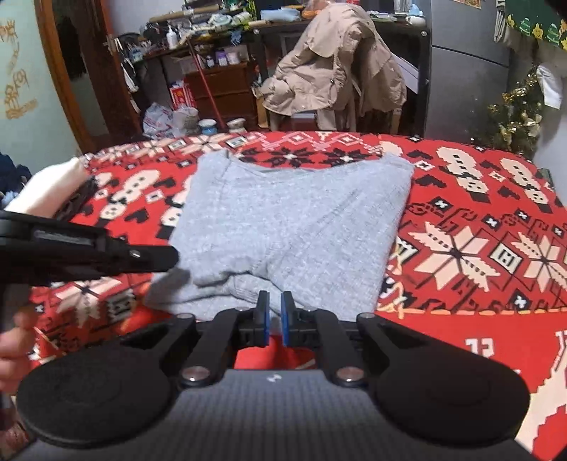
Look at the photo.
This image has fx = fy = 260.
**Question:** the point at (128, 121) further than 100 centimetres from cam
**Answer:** Yes

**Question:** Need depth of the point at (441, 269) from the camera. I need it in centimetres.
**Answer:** 19.5 centimetres

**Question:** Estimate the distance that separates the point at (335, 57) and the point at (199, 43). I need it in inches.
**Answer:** 47.6 inches

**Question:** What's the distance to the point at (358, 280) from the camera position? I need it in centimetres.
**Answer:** 18.5 centimetres

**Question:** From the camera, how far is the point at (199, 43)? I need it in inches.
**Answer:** 54.6 inches

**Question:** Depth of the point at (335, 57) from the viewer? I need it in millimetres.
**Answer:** 710 millimetres

